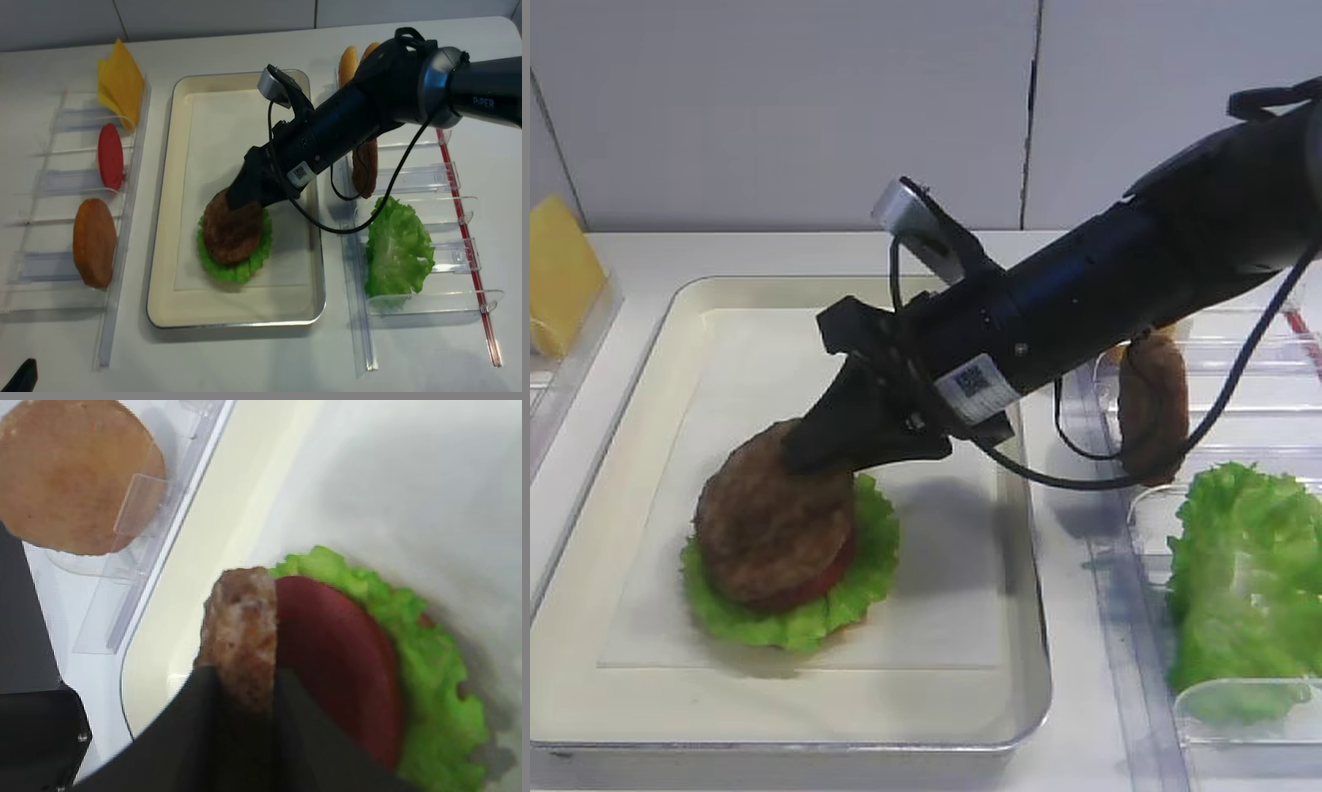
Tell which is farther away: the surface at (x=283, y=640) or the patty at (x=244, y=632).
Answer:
surface at (x=283, y=640)
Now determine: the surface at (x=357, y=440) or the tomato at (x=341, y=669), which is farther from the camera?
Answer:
surface at (x=357, y=440)
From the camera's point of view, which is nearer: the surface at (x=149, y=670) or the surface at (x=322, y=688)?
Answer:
surface at (x=322, y=688)
